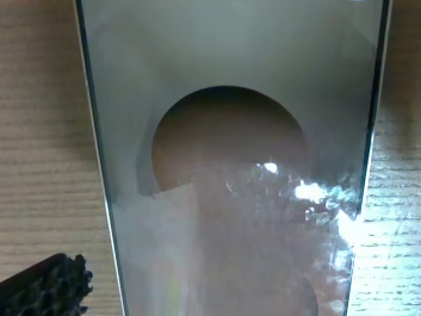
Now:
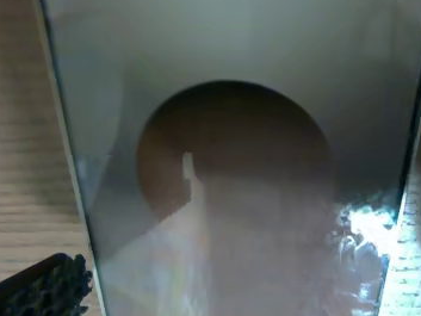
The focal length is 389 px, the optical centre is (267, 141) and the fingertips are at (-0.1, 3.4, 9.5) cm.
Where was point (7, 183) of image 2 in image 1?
[42, 174]
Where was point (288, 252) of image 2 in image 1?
[275, 227]
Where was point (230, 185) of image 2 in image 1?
[226, 172]
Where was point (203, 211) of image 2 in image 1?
[204, 194]
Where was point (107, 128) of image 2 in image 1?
[128, 126]
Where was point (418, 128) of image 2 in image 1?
[373, 125]
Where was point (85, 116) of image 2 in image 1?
[113, 114]
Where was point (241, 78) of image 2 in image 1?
[237, 83]
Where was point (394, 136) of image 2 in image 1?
[355, 129]
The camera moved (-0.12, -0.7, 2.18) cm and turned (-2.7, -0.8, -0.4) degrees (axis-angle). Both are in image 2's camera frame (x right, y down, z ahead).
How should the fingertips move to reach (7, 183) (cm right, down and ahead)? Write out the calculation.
Match in image 1: (42, 174)
Lens distortion: small
Without the rotation = (42, 174) rotated by (2.7, 0.8, 0.4) degrees = (50, 154)
Parallax in x = 50 − 7 = 43 px
Pixels from centre = 50 − 267 = -217 px
Depth = (focal length × move right − pixels from centre × move ahead) ÷ parallax = (389 × (-0.12) − (-217) × 2.18) ÷ 43 = (-46.68 − (-473.06)) ÷ 43 = 426.38 ÷ 43 = 9.9 cm
Right of the camera = (x − centre x) × depth ÷ focal length = (7 − 267) × 9.9 ÷ 389 = -6.6 cm
Down from the camera = (y − centre y) × depth ÷ focal length = (183 − 141) × 9.9 ÷ 389 = 1.1 cm
From the fingertips = (right, down, depth) − fingertips = (-6.6, 1.1, 9.9) − (-0.1, 3.4, 9.5) = (-6.5, -2.3, 0.4) cm
Between the fingers? no
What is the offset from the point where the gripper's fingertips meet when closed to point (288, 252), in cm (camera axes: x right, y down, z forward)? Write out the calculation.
Match in image 1: (275, 227)
Lens distortion: small
Without the rotation = (275, 227) rotated by (2.7, 0.8, 0.4) degrees = (280, 208)
Parallax in y = 208 − 252 = -44 px
Pixels from centre = 208 − 141 = 67 px
Depth = (focal length × move down − pixels from centre × move ahead) ÷ parallax = (389 × (-0.7) − 67 × 2.18) ÷ (-44) = (-272.3 − 146.06) ÷ (-44) = -418.36 ÷ (-44) = 9.5 cm
Right of the camera = (x − centre x) × depth ÷ focal length = (288 − 267) × 9.5 ÷ 389 = 0.5 cm
Down from the camera = (y − centre y) × depth ÷ focal length = (252 − 141) × 9.5 ÷ 389 = 2.7 cm
From the fingertips = (right, down, depth) − fingertips = (0.5, 2.7, 9.5) − (-0.1, 3.4, 9.5) = (0.6, -0.7, 0.0) cm
Between the fingers? yes
